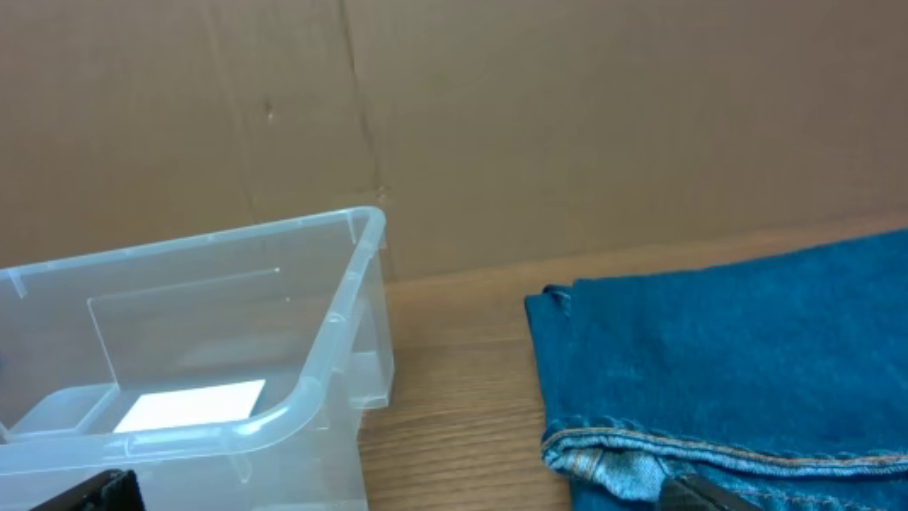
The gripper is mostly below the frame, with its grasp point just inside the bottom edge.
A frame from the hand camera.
Query: In order to align with the garment near <748, 375>, should the arm translate left or right?
Result: Right
Query: Could you estimate how far the garment near <748, 375> is from the camera, in mm?
Result: 311 millimeters
